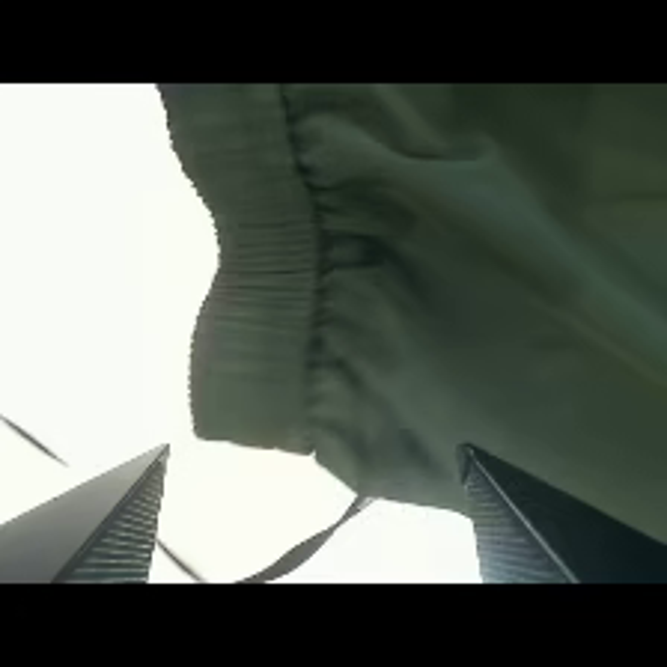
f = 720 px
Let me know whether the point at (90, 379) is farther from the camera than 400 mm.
nope
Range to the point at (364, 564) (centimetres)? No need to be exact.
30 cm or so.
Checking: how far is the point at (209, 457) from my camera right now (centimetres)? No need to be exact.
Approximately 30 cm.
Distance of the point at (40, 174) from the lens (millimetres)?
About 288 mm from the camera.
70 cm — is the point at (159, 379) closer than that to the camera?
yep
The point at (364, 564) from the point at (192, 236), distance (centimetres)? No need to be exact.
Approximately 15 cm.
